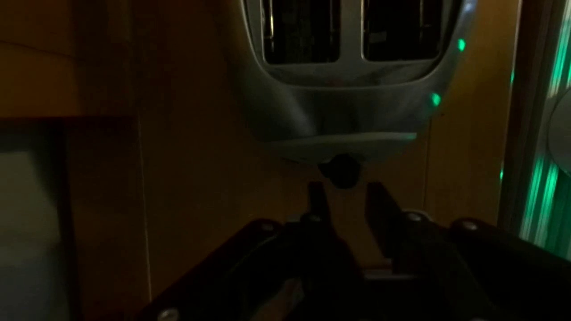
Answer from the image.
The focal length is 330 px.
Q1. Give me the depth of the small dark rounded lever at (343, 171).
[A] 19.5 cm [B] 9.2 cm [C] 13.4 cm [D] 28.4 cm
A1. [A] 19.5 cm

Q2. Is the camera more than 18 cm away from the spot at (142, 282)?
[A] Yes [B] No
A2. [A] Yes

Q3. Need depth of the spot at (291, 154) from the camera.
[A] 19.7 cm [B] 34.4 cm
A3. [A] 19.7 cm

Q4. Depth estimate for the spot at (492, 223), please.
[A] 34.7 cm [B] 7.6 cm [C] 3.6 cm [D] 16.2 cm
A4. [A] 34.7 cm

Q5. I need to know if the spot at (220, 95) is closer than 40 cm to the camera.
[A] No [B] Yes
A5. [B] Yes

